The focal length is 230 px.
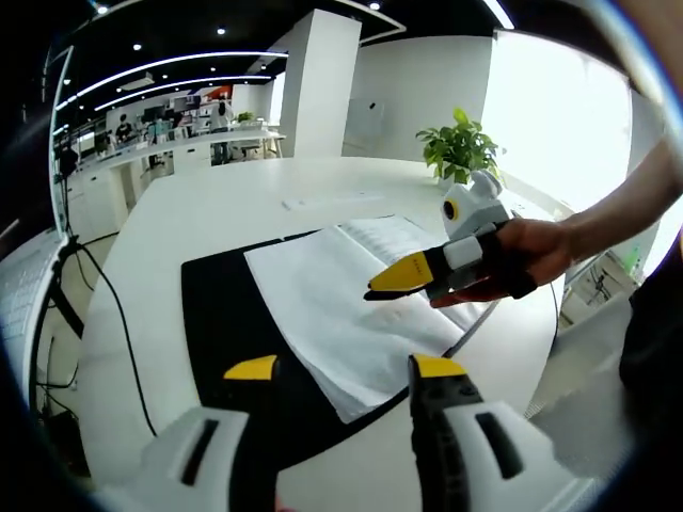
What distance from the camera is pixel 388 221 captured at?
49.8cm

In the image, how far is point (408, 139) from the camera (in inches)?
105.19

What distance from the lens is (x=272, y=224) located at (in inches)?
17.08

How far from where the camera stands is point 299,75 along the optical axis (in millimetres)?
2067

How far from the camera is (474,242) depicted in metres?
0.18

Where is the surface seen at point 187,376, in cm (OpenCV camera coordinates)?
(-16.0, 12.2, 16.3)

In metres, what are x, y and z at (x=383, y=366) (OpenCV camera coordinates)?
(0.040, 0.114, 0.210)

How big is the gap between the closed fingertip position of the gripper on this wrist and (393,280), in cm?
10.4

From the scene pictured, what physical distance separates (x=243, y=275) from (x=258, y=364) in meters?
0.23

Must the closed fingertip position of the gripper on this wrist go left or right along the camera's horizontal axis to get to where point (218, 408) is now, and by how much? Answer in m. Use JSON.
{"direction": "left", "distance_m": 0.050}

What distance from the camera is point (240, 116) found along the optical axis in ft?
13.20

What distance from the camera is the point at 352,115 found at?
124.54 inches

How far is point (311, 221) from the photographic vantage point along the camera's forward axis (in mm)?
461

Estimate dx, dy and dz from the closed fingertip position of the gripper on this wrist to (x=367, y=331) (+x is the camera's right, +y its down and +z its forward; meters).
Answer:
(0.023, 0.028, 0.132)

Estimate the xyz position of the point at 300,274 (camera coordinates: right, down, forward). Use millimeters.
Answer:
(-63, 27, 316)

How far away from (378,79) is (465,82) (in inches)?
56.06

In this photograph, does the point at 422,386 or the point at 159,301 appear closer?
the point at 422,386

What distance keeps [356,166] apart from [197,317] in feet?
3.04

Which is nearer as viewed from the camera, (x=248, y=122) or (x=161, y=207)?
(x=161, y=207)

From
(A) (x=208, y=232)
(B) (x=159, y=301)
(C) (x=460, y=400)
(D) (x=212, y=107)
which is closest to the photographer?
(C) (x=460, y=400)

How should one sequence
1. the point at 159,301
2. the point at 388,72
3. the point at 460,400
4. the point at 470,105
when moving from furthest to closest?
the point at 388,72 → the point at 470,105 → the point at 159,301 → the point at 460,400

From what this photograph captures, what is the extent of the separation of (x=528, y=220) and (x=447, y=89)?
292.4cm

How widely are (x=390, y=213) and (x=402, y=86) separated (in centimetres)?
301.9

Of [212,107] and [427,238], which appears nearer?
[427,238]

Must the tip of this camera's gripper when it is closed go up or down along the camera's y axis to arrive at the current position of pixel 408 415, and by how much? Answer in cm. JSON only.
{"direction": "down", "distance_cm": 9.3}

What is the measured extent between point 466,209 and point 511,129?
252.4 centimetres

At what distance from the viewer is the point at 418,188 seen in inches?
32.16
